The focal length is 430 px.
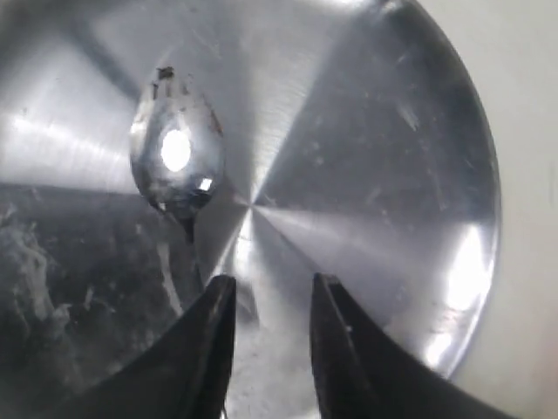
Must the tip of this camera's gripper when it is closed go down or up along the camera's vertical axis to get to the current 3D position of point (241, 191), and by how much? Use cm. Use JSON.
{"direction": "up", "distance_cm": 3.2}

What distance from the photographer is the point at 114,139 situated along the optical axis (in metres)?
0.180

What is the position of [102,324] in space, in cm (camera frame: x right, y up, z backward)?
(-7.2, -5.5, -17.8)

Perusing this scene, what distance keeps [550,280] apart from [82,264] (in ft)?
0.820

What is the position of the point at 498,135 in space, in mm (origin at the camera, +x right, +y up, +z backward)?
(123, 31, -243)

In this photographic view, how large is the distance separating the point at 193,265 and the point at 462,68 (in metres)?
0.161

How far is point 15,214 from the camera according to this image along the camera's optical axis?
0.170m

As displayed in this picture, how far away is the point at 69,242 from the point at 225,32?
0.111 m

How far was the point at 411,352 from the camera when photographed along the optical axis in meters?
0.213

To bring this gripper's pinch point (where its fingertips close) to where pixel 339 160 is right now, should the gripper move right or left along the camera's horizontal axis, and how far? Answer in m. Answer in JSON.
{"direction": "right", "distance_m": 0.030}

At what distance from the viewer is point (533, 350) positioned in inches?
9.68

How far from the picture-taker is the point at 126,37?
7.05 inches

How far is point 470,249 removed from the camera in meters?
0.215

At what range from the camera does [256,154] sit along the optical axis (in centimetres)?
19.7

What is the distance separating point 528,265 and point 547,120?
0.085 m

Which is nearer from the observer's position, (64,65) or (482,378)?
(64,65)

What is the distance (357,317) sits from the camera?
0.305 feet

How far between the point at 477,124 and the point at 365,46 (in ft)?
0.228

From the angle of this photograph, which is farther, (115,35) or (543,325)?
(543,325)

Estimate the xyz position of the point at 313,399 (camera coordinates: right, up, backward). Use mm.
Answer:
(16, -96, -200)

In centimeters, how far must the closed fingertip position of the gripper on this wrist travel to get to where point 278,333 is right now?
8.4

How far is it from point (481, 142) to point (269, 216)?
114 millimetres

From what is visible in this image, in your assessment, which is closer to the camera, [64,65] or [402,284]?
[64,65]

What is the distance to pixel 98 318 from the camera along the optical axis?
7.00 inches

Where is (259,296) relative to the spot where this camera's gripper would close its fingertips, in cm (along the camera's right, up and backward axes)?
(-0.8, -1.6, -7.5)
